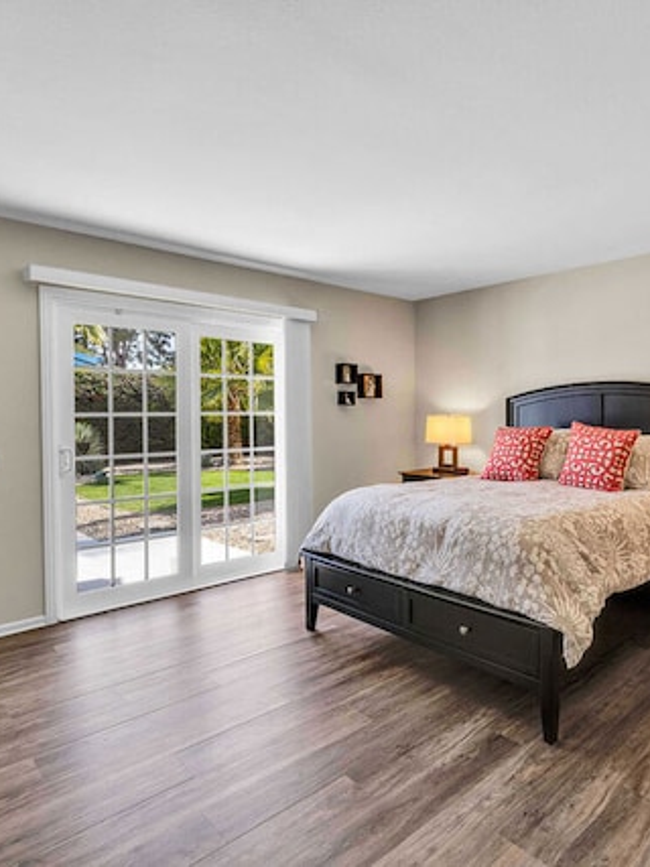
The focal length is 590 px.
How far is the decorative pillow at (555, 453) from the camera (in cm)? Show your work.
Edges: (562, 428), (547, 479)
Actual span ≈ 36.8 cm
Span in pixels = sqrt((562 - 547)^2 + (479 - 428)^2) = 53 px
Depth = focal length * actual span / span in pixels = 590 * 36.8 / 53 = 409.7 cm
